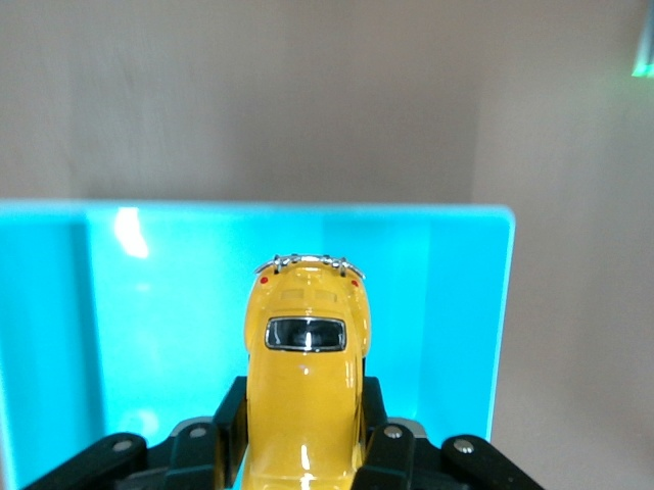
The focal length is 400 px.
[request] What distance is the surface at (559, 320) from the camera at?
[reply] Around 16.5 inches.
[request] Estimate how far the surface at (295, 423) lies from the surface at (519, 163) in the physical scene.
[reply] Around 13.5 inches.
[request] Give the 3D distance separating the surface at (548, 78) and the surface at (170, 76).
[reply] Around 13.0 inches.
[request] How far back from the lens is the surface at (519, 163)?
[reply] Around 14.7 inches.
